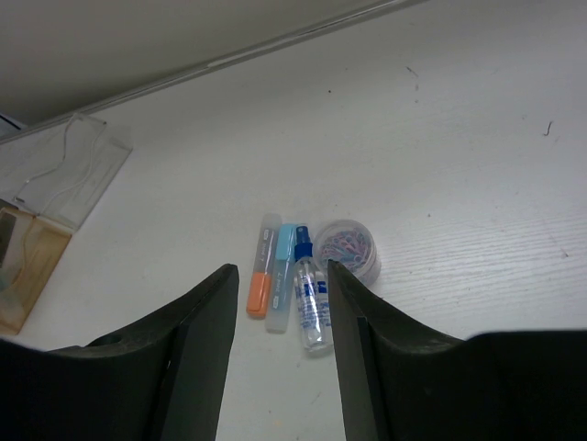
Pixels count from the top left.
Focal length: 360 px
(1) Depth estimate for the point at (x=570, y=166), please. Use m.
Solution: around 0.351m
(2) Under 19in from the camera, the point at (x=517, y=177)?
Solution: yes
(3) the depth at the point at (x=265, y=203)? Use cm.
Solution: around 44.8cm
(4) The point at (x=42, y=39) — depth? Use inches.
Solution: around 22.7in
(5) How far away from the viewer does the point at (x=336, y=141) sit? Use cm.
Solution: around 45.2cm
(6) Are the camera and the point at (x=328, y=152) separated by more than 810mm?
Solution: no
